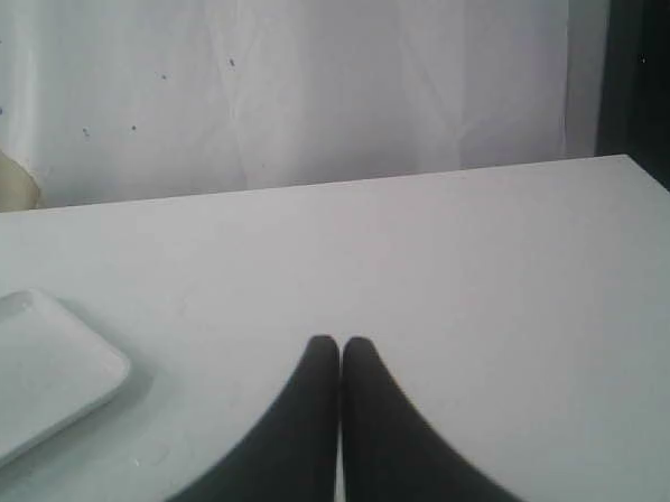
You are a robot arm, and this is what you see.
Question: How much does the wrist need to advance for the fingertips to be even with the white tray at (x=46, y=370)?
Answer: 11.5 inches

Question: On which side, left or right, of the fingers is the white tray?
Answer: left

